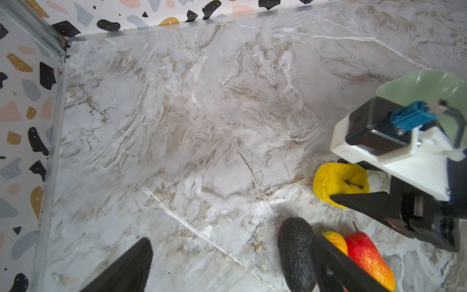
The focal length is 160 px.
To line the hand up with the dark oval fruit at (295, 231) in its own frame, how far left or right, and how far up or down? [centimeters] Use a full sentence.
Aligning the claw with the dark oval fruit at (295, 231) in the gripper frame takes 9.1 centimeters right and 10.8 centimeters down.
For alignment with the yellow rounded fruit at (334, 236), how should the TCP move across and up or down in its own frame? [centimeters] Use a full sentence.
The in-plane displacement from the gripper axis to the yellow rounded fruit at (334, 236) amounts to 15.4 centimeters right and 12.6 centimeters down.
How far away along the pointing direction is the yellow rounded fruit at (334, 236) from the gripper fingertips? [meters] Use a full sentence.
Measured along the approach axis, the fingertips are short of the yellow rounded fruit at (334, 236) by 0.099 meters.
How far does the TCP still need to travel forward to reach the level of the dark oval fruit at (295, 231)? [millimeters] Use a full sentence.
The fingertips would come level with the dark oval fruit at (295, 231) after a forward move of 94 millimeters.
